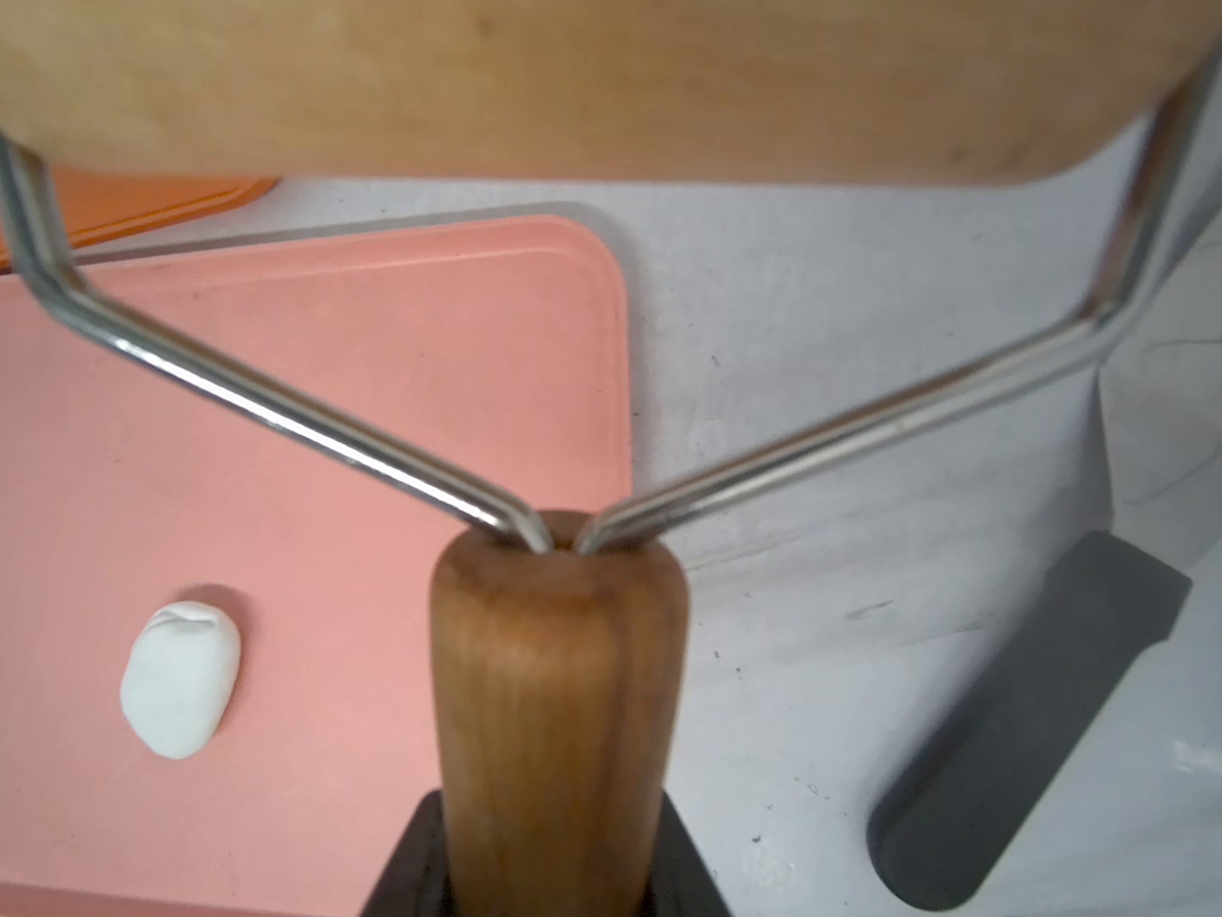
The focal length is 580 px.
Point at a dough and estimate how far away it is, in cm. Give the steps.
Pixel: (187, 649)
Edges: (129, 662), (229, 695)
Apparent size = √((229 - 129)² + (695 - 662)²) = 105 px
Physical size ≈ 4.4 cm
Distance = focal length · physical size / apparent size = 580 · 4.4 / 105 = 24.3 cm
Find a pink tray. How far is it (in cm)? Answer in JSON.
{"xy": [55, 498], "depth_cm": 26.9}
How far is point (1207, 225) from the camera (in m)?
0.193
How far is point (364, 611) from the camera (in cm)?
24.2
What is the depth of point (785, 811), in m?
0.213
